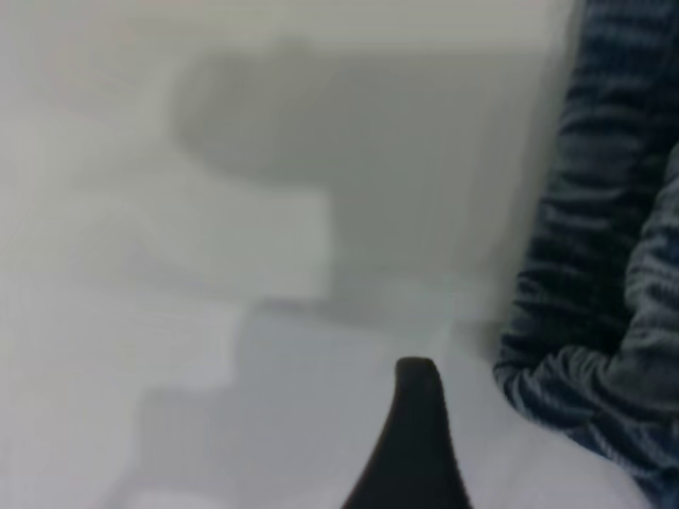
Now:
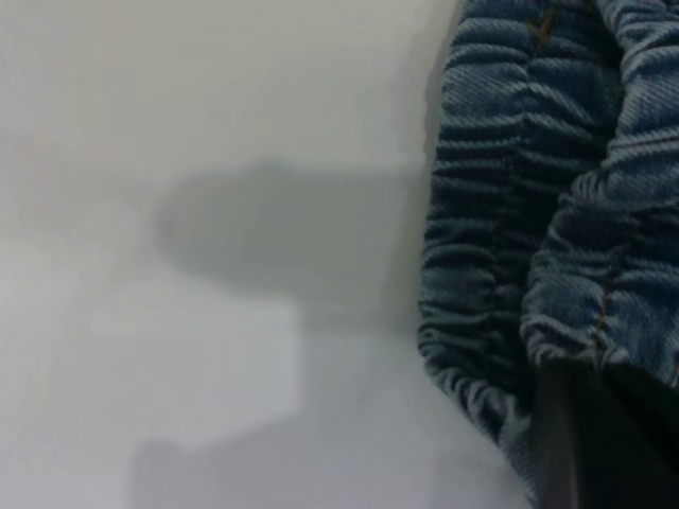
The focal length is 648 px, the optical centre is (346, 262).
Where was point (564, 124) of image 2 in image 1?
out of view
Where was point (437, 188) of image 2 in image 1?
[589, 38]
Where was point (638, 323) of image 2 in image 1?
out of view
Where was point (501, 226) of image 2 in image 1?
[664, 84]
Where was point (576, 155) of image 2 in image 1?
out of view
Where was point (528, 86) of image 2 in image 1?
out of view
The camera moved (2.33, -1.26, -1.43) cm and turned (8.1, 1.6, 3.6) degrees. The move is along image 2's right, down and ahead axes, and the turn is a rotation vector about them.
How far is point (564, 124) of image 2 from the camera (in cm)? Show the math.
Same point in image 1: out of view, so can't triangulate
Estimated depth ≈ 15.1 cm
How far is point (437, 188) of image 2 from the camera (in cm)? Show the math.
Same point in image 1: (589, 38)
Lens distortion: small
Corrected for the turn = (589, 38) rotated by (-8.1, -1.6, -3.6) degrees = (549, 125)
Parallax in x = 549 - 437 = 112 px
Pixels from centre = 549 - 346 = 203 px
Depth = (focal length · move right - pixels from centre · move ahead) / parallax = (648 · 2.33 - 203 · (-1.43)) / 112 = (1509.84 - (-290.29)) / 112 = 1800.13 / 112 = 16.1 cm
